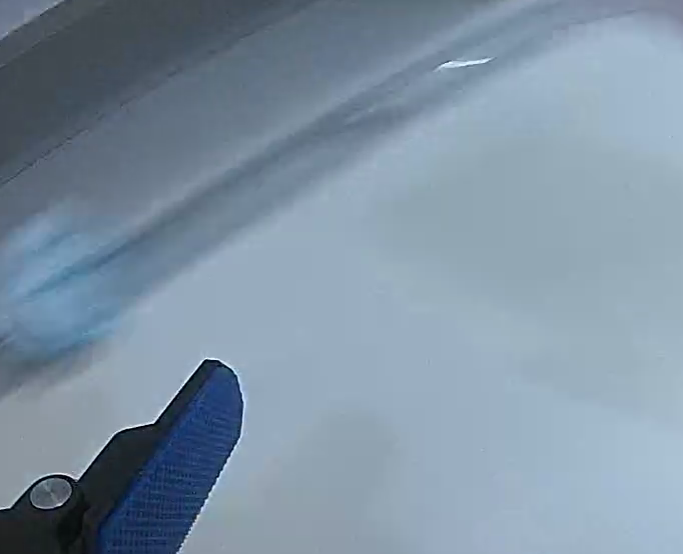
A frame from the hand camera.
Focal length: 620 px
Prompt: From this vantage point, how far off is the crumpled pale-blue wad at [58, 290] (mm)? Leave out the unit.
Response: 259

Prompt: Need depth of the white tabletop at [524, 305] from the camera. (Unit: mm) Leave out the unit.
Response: 218

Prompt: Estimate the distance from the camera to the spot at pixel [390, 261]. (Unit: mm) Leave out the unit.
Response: 252

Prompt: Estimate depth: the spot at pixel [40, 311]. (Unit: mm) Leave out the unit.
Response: 252

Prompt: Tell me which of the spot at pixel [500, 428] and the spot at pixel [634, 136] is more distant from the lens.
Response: spot at pixel [634, 136]

